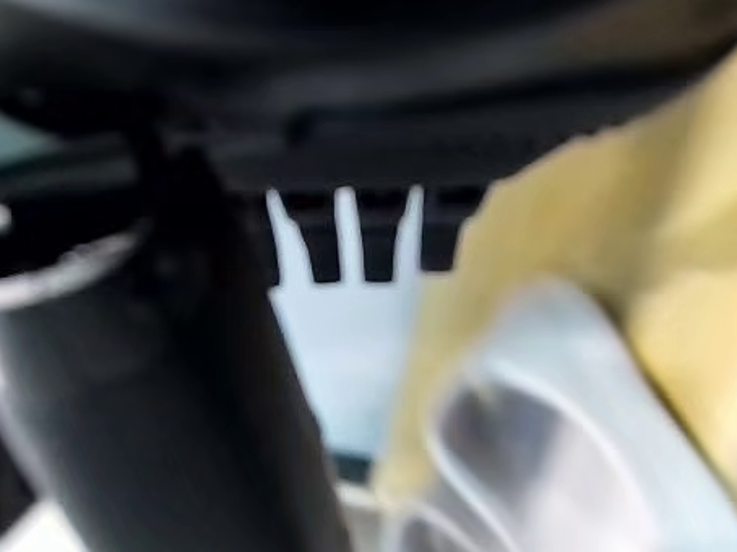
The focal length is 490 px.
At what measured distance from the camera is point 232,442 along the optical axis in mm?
67

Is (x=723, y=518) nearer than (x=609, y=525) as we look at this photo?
Yes

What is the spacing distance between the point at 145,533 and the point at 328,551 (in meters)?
0.031

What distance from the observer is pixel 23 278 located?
0.201ft

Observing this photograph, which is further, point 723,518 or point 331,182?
point 723,518

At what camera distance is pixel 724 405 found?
0.175 m

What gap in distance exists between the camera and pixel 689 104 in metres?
0.224

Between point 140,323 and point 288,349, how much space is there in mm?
24

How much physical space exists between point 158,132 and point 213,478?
0.151 ft

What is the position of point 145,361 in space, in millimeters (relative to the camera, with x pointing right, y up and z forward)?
(-27, -10, 60)

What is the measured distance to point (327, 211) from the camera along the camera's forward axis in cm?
12.2

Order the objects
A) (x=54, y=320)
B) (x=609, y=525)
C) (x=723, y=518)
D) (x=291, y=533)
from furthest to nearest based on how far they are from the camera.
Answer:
(x=609, y=525), (x=723, y=518), (x=291, y=533), (x=54, y=320)

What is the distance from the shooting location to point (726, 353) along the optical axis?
0.179 meters

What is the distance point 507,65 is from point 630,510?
188 mm

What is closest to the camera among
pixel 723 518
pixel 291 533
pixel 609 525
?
pixel 291 533

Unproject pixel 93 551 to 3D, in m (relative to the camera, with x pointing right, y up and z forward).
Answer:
(-0.041, -0.041, 0.073)

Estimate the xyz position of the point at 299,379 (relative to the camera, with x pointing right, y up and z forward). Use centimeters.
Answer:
(-1.1, -1.7, 7.9)

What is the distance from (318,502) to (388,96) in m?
0.065

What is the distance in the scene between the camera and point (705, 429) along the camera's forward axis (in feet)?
0.594

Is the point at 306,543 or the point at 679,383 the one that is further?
the point at 679,383

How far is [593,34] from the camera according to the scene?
4.8cm

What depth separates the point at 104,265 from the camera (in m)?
0.053

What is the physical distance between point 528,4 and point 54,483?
0.081 metres
